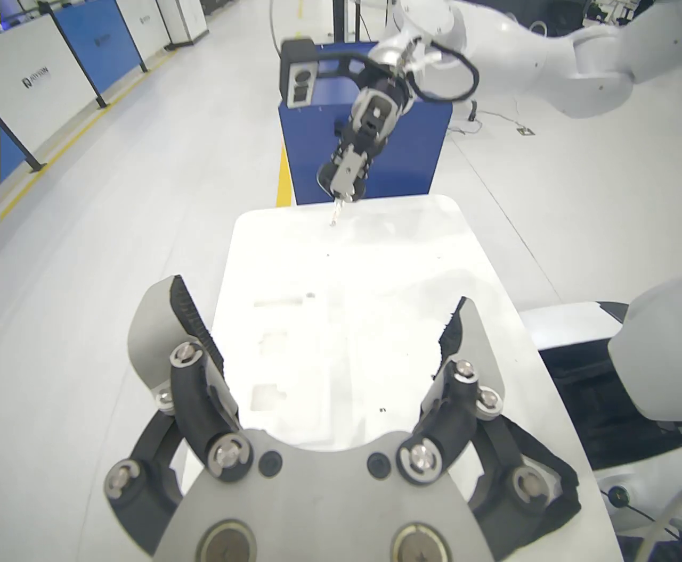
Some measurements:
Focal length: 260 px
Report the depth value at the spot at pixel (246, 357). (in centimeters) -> about 43.4 centimeters
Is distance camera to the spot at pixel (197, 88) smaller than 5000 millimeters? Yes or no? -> yes
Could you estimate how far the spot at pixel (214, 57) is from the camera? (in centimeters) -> about 384.0 centimeters
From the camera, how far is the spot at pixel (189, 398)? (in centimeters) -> about 6.7 centimeters
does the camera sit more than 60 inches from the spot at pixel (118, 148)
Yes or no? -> yes
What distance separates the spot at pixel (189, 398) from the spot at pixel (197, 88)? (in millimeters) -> about 4260 millimeters
